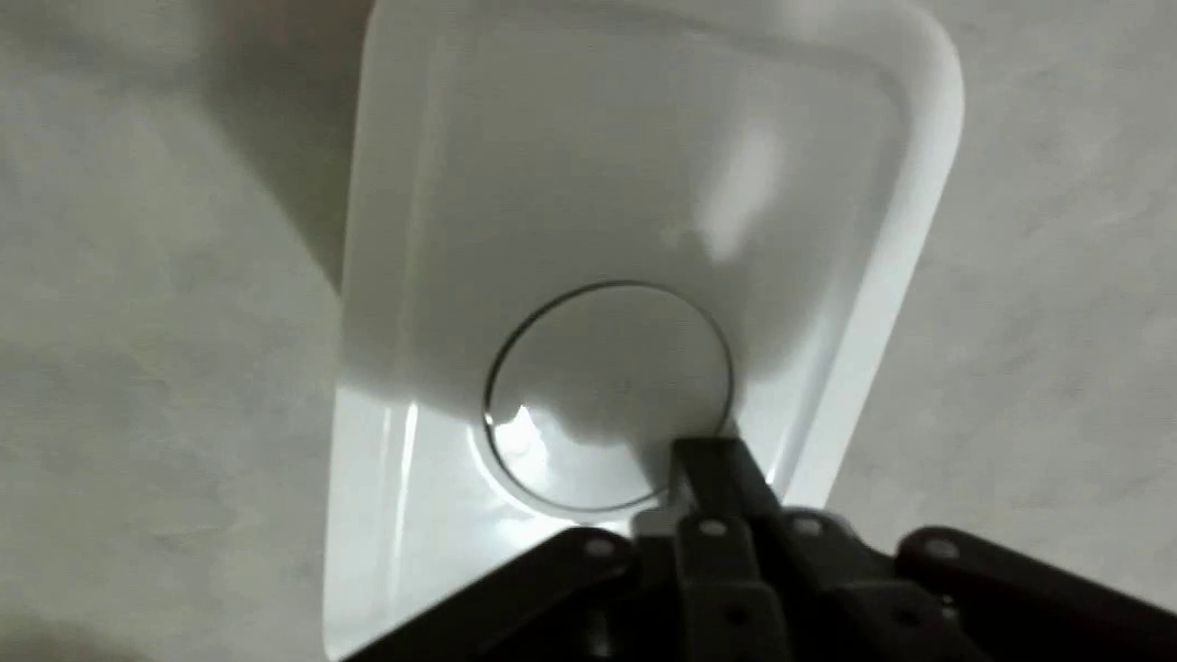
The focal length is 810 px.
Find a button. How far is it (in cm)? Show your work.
Location: (598, 370)
Edge pixels: (517, 488), (690, 302)
Span in pixels = √((690 − 517)² + (488 − 302)²) = 254 px
Physical span ≈ 5.2 cm
Distance = focal length × physical span ÷ span in pixels = 810 × 5.2 ÷ 254 = 16.6 cm
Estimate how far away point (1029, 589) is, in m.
0.110
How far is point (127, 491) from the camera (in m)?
0.325
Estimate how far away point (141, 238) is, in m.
0.283
